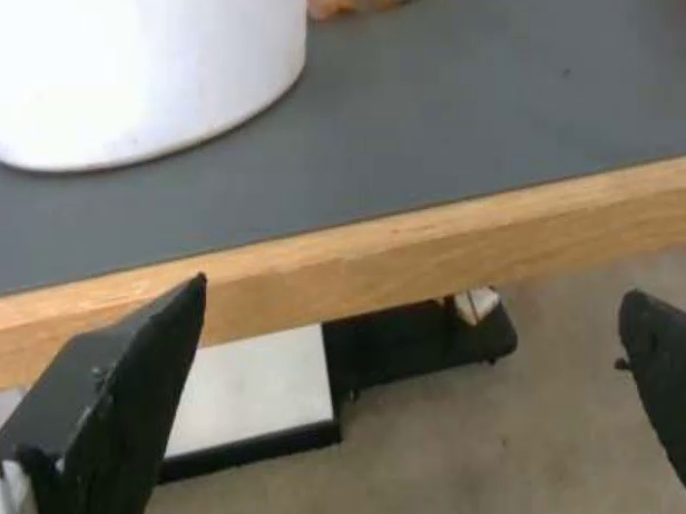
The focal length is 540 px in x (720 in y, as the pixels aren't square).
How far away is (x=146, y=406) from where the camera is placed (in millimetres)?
102

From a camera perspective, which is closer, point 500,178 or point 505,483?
point 500,178

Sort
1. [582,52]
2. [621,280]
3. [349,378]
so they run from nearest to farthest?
[582,52], [349,378], [621,280]

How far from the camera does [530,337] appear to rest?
128.5 cm

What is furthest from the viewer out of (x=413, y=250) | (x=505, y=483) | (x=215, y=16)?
(x=505, y=483)

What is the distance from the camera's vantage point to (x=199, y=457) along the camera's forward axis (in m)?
1.132

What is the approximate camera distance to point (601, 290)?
54.27 inches

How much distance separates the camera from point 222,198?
0.817ft

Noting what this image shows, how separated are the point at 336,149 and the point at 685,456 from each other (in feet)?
0.644

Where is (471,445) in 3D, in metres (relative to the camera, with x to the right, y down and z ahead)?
(0.265, 0.290, 1.088)

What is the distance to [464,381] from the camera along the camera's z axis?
3.987 ft

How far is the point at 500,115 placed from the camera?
0.900ft

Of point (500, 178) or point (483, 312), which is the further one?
point (483, 312)

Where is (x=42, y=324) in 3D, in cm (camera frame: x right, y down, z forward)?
(-11.3, 1.9, 21.1)

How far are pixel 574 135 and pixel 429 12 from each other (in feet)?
0.619

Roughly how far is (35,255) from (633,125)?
270mm

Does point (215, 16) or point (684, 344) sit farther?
point (215, 16)

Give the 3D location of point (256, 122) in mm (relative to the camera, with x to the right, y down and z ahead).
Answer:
(-46, -54, 302)

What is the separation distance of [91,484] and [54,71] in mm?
211

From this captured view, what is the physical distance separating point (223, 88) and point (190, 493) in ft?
3.196

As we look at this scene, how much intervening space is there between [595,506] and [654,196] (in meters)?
0.889

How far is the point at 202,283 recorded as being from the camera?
0.436 ft

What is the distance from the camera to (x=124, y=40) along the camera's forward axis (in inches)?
9.85
